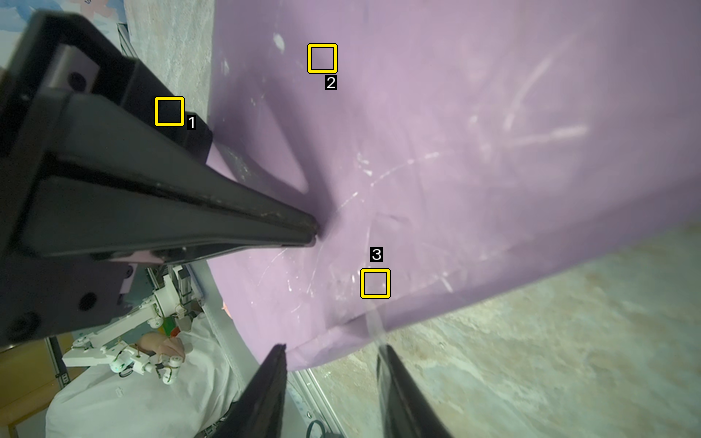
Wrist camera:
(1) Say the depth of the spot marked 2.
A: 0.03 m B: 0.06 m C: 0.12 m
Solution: B
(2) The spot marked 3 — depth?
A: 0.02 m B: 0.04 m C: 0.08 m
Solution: C
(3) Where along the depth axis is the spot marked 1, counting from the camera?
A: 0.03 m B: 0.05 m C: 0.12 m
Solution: C
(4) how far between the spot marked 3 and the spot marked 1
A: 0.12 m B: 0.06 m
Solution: A
